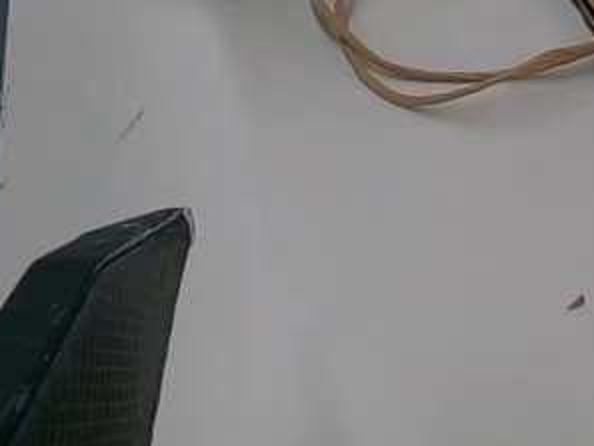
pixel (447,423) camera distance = 20.0 cm
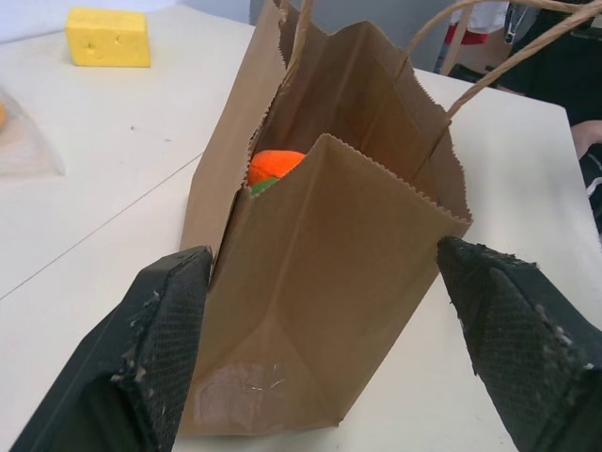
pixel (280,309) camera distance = 18.4 cm
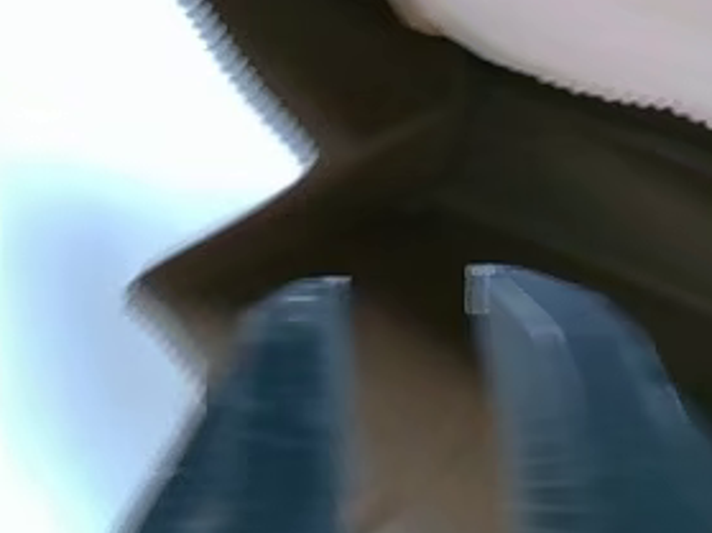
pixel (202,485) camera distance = 6.8 cm
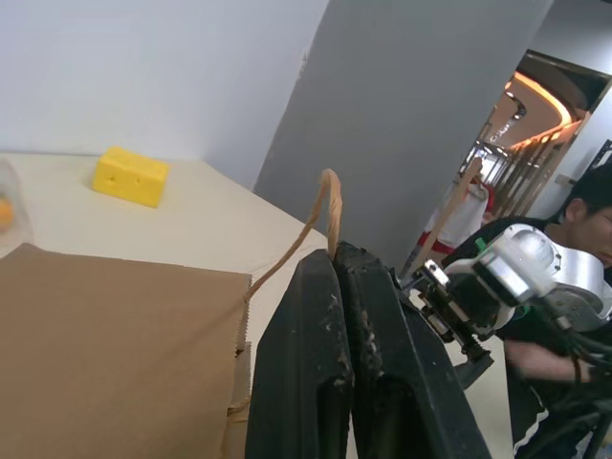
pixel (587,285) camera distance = 30.2 cm
